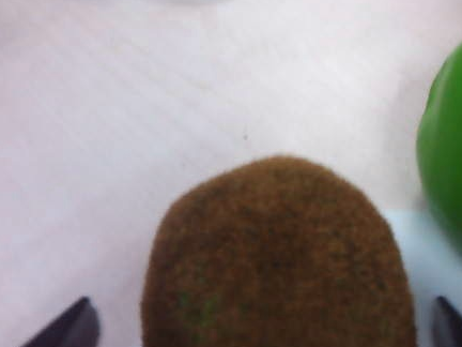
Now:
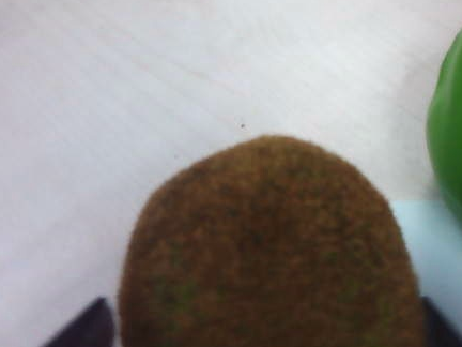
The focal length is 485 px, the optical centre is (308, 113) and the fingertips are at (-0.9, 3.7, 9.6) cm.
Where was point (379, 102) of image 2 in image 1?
[373, 117]
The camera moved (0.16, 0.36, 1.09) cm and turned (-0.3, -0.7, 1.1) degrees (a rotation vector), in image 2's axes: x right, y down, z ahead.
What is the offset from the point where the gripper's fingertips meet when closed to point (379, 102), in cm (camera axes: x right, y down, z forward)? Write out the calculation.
In image 1: (373, 117)
Lens distortion: small
Without the rotation = (373, 117) rotated by (0.3, 0.7, -1.1) degrees = (379, 113)
Parallax in y = 113 - 102 = 11 px
Pixels from centre = 113 - 113 = 0 px
Depth = (focal length * move down - pixels from centre * move ahead) / parallax = (485 * 0.36 - 0 * 1.09) / 11 = (174.6 - 0) / 11 = 174.6 / 11 = 15.9 cm
Right of the camera = (x - centre x) * depth / focal length = (379 - 308) * 15.9 / 485 = 2.3 cm
Down from the camera = (y - centre y) * depth / focal length = (102 - 113) * 15.9 / 485 = -0.4 cm
From the fingertips = (right, down, depth) - fingertips = (2.3, -0.4, 15.9) - (-0.9, 3.7, 9.6) = (3.2, -4.1, 6.3) cm
Would closing now pinch that exact spot? no
